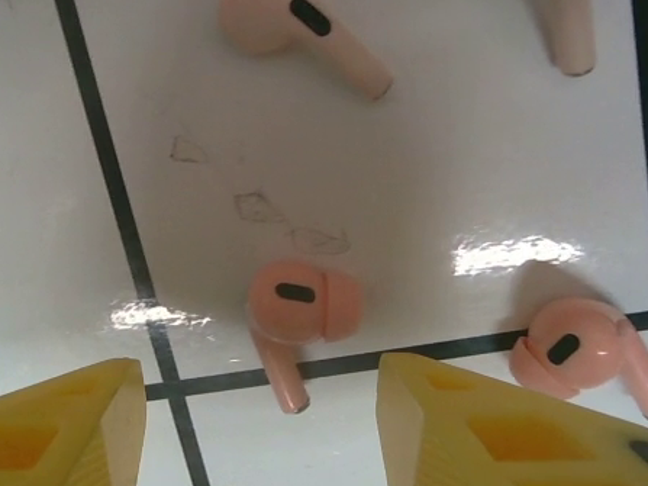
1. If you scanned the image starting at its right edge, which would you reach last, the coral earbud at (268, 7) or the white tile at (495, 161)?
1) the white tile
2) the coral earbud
2
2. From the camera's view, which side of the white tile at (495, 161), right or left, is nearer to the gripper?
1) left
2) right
1
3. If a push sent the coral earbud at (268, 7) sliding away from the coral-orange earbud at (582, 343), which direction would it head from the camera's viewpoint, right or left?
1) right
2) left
2
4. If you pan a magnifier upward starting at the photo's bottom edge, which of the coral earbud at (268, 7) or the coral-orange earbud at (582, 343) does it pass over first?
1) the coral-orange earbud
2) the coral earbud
1
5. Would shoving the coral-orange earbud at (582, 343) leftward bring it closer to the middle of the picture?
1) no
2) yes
2
